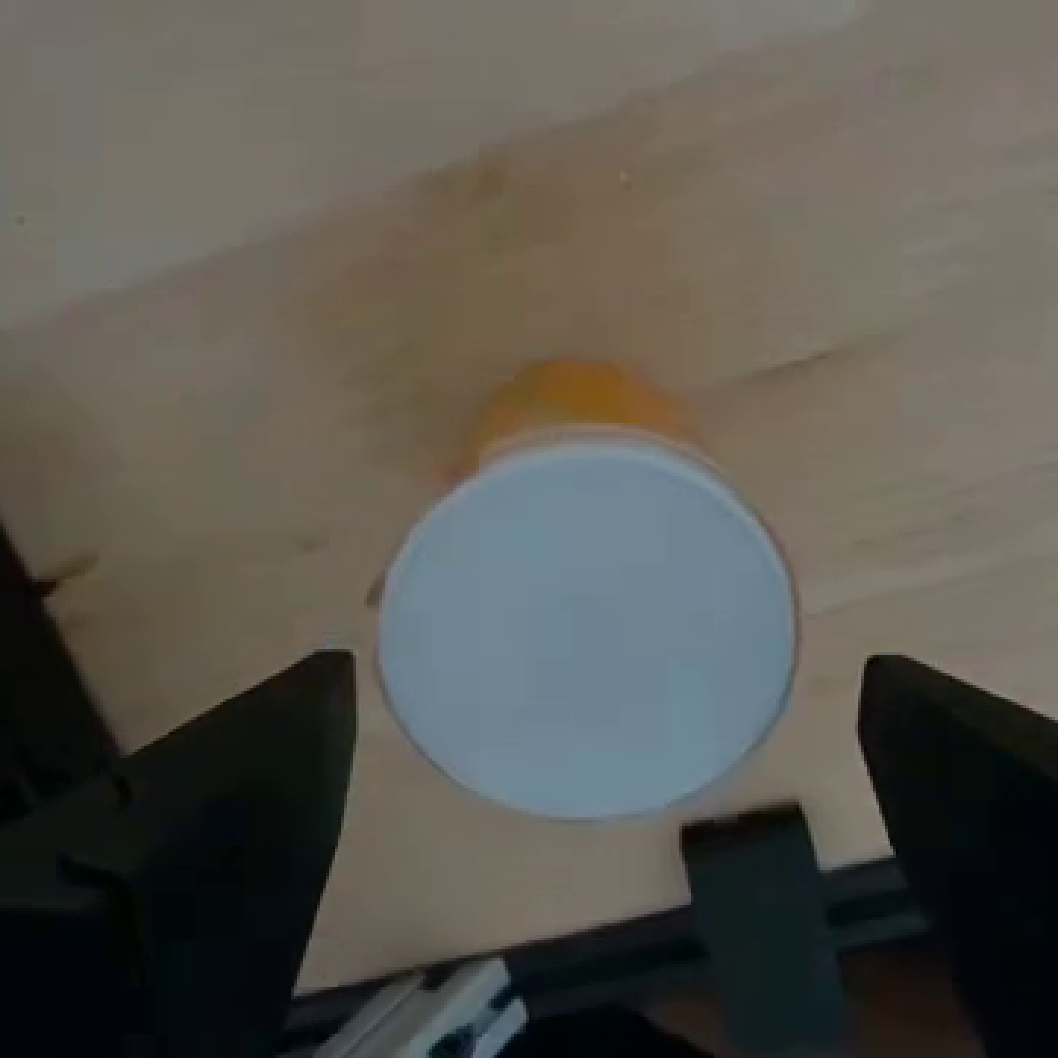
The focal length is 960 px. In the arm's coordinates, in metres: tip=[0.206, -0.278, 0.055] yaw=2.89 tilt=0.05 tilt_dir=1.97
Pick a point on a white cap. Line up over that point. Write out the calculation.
White cap: at (586, 653)
Spot straight below the gripper: (621, 704)
Error right in the picture ≈ -0.004 m
Error up in the picture ≈ 0.013 m
Picture right, in the arm's axes = (cos(yaw), sin(yaw)) = (cos(2.89), sin(2.89)) = (-0.969, 0.249)
Picture up, in the arm's axes = (-sin(yaw), cos(yaw)) = (-0.249, -0.969)
Move = error right × picture right + error up × picture up = -0.004 × (-0.969, 0.249) + 0.013 × (-0.249, -0.969) = (0.001, -0.014) m
New position = tip + move = (0.206, -0.278) + (0.001, -0.014) = (0.207, -0.292) m
Length of the move = √(0.001² + (-0.014)²) = 0.014 m
Lined up to begin with (within 0.02 m)? 0.014 < 0.02, so yes
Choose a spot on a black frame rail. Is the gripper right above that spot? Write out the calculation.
Black frame rail: at (865, 903)
Spot straight below the gripper: (621, 704)
Error right in the picture ≈ 0.059 m
Error up in the picture ≈ -0.083 m
Picture right, in the arm's axes = (cos(yaw), sin(yaw)) = (cos(2.89), sin(2.89)) = (-0.969, 0.249)
Picture up, in the arm's axes = (-sin(yaw), cos(yaw)) = (-0.249, -0.969)
Move = error right × picture right + error up × picture up = 0.059 × (-0.969, 0.249) + (-0.083) × (-0.249, -0.969) = (-0.037, 0.095) m
New position = tip + move = (0.206, -0.278) + (-0.037, 0.095) = (0.169, -0.183) m
Length of the move = √((-0.037)² + 0.095²) = 0.102 m
Lined up (within 0.02 m)? 0.102 ≥ 0.02, so no
